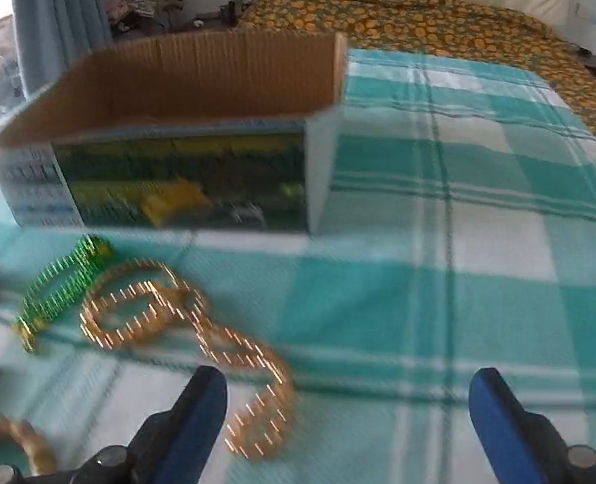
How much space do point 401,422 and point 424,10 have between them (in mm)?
2111

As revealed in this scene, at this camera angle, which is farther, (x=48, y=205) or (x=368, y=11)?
(x=368, y=11)

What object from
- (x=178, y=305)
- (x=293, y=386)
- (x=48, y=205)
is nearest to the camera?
(x=293, y=386)

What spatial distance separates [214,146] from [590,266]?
0.273 m

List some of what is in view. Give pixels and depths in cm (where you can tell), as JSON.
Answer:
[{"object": "gold chain", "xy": [195, 320]}, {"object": "open cardboard box", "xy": [177, 169], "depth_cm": 26.3}]

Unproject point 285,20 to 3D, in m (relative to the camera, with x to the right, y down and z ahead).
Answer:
(-0.083, -1.062, 1.816)

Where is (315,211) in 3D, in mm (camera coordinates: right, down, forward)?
(12, -21, 286)

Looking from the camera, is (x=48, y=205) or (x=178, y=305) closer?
(x=178, y=305)

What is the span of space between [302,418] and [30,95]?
195.8 centimetres

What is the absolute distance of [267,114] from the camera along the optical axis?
439 millimetres

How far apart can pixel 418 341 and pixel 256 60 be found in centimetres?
32.1

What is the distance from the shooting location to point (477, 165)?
0.353m

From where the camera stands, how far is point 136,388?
0.206m

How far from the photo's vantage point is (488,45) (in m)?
1.673

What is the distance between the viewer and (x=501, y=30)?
1.717 m

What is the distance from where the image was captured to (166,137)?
0.248 meters

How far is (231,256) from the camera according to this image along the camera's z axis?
0.280m

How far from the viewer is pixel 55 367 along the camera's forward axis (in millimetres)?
215
